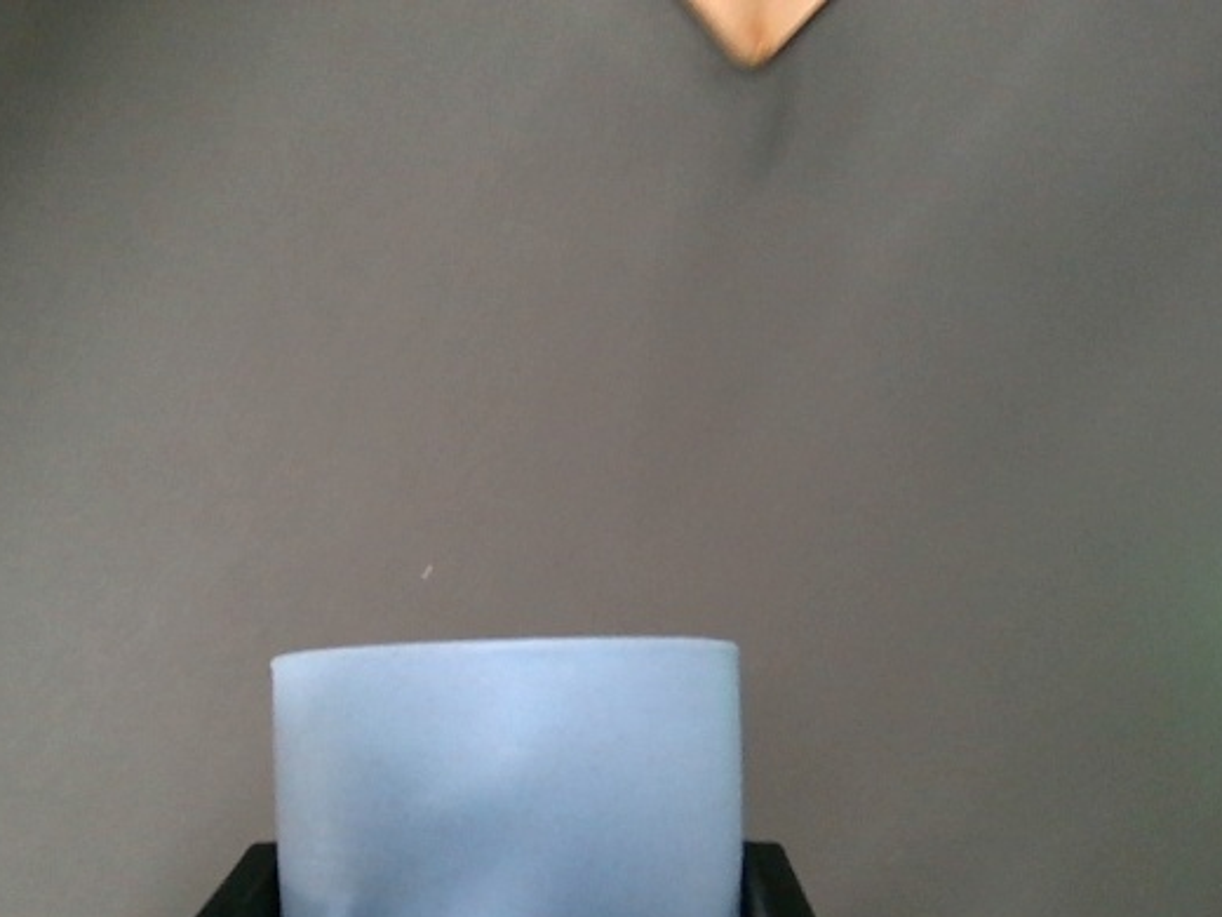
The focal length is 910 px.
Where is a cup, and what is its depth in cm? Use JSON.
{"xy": [508, 812], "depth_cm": 11.6}
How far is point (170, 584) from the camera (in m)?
0.535
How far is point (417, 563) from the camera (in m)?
0.532
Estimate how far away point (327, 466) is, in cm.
51.7
